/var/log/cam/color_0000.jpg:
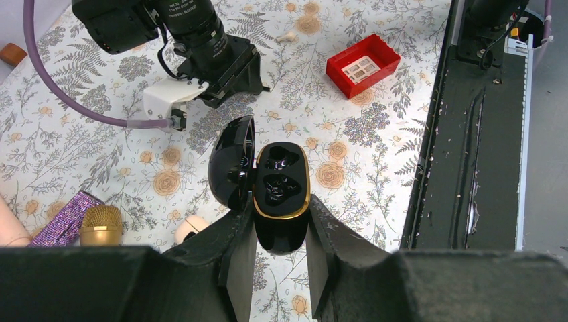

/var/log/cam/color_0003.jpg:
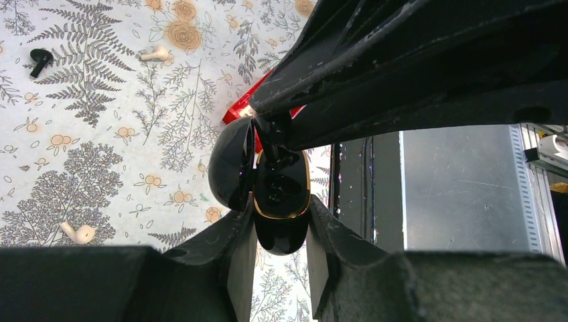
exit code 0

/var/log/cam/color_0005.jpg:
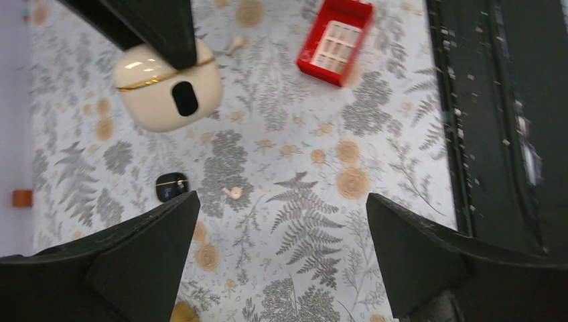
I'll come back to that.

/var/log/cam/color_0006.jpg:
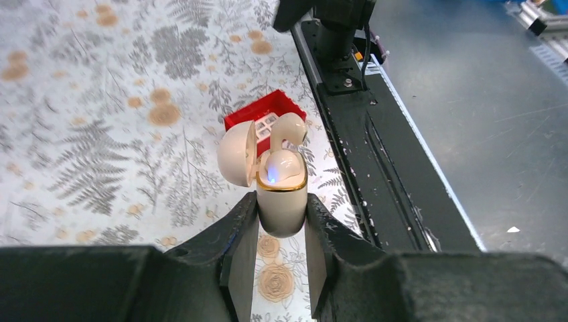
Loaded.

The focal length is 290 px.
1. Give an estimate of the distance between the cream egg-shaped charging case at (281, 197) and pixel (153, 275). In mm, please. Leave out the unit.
78
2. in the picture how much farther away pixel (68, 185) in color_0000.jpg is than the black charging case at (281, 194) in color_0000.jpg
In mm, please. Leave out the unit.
308
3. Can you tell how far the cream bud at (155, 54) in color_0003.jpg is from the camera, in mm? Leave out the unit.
343
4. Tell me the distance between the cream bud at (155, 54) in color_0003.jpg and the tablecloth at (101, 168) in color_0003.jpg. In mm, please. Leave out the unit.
147
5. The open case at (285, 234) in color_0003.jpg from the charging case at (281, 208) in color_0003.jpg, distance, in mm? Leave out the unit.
11
